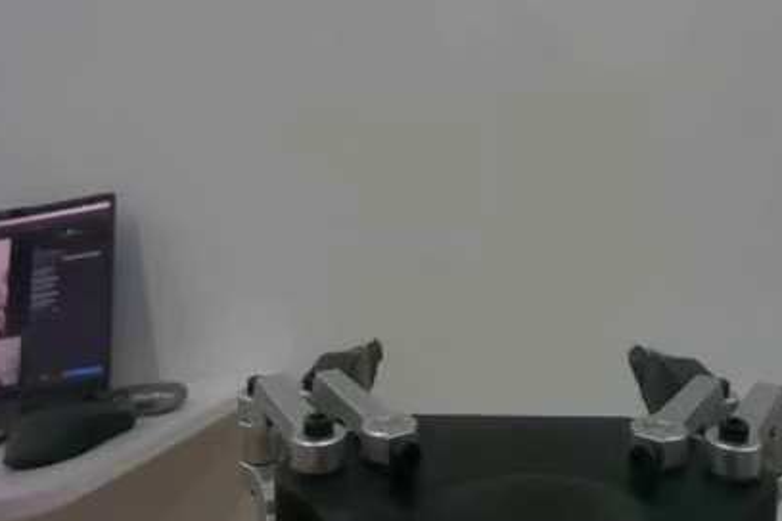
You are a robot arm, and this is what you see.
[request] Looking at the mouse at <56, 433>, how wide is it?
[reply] 4.6 centimetres
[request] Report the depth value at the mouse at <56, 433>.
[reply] 50.3 centimetres
